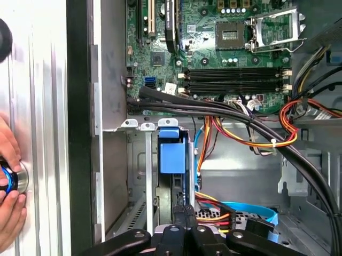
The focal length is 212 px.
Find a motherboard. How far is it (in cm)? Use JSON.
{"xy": [224, 48], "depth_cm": 31.3}
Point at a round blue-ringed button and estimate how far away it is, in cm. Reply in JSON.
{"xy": [13, 178], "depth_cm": 34.2}
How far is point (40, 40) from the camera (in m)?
0.356
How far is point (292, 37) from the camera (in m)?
0.289
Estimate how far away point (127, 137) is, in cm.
34.1
